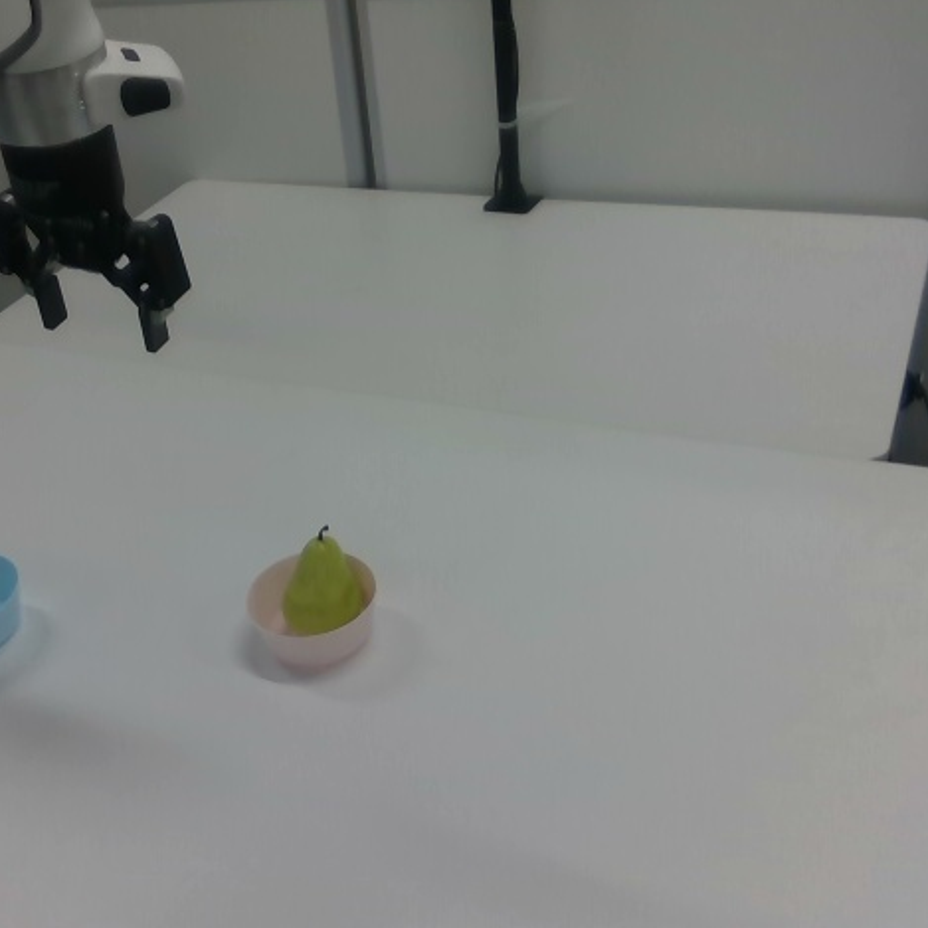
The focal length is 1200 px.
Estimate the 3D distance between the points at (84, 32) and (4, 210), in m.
0.164
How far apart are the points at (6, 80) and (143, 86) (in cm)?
8.6
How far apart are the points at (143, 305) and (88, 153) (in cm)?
11.5
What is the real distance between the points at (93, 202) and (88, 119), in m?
0.058
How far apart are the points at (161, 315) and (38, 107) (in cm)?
17.5
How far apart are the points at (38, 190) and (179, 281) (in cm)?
11.4
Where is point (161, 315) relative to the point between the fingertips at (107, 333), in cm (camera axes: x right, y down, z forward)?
4.6, -0.9, -3.8
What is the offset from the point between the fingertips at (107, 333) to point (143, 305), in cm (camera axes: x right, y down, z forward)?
3.6, -1.4, -5.4
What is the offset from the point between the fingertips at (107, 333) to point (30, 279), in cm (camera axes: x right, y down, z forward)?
-5.3, -3.7, -1.8
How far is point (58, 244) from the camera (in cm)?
84.0
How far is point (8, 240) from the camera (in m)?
0.868
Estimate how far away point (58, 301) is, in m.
0.910
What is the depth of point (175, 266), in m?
0.837
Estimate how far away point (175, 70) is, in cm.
78.0
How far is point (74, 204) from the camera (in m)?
0.794
